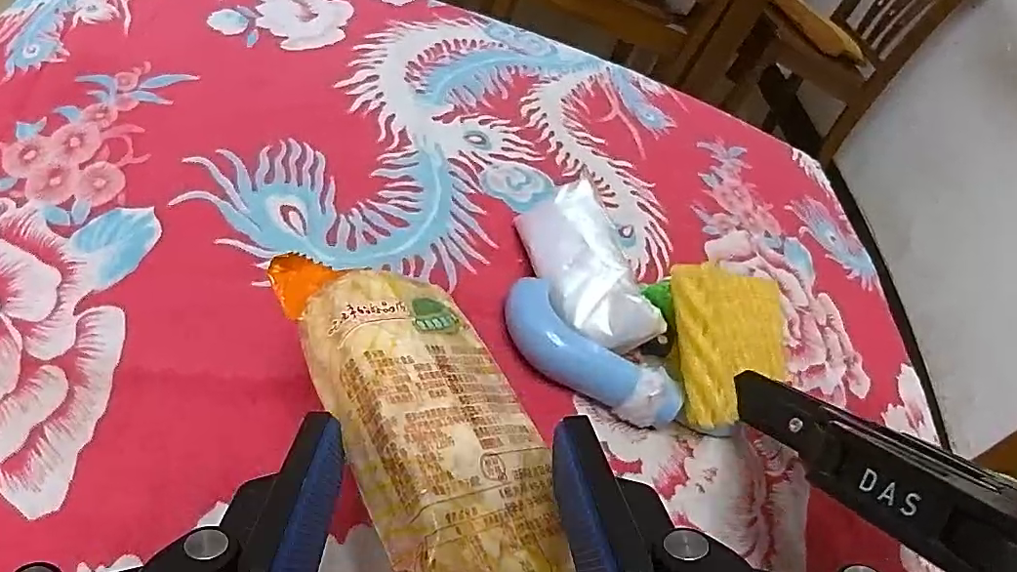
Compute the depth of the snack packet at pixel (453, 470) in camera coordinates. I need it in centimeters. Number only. 11.6
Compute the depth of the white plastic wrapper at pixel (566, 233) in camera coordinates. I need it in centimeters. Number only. 22.1
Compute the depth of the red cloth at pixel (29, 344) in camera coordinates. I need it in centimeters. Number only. 15.1
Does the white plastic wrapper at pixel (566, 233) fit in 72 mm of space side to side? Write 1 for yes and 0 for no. 1
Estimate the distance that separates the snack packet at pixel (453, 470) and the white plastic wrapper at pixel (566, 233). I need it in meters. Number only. 0.126
